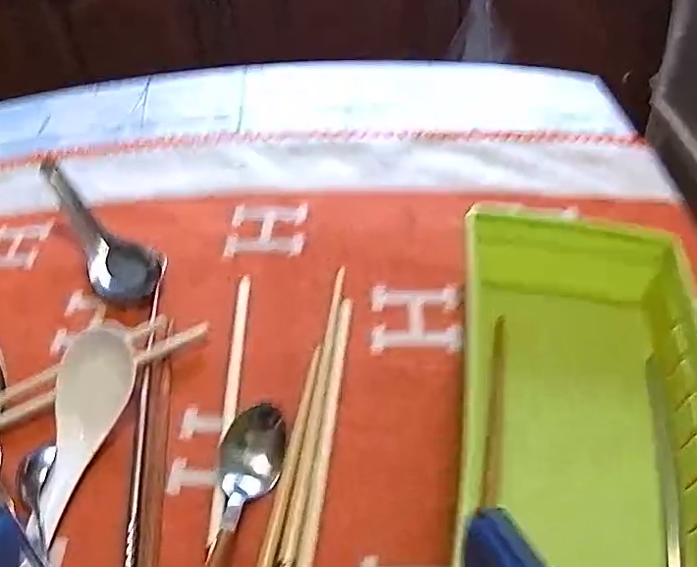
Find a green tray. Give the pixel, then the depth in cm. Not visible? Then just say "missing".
(568, 429), 26 centimetres
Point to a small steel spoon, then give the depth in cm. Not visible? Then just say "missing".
(249, 469), 25 centimetres
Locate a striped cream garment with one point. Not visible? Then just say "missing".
missing
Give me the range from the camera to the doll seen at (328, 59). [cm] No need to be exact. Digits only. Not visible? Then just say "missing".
missing
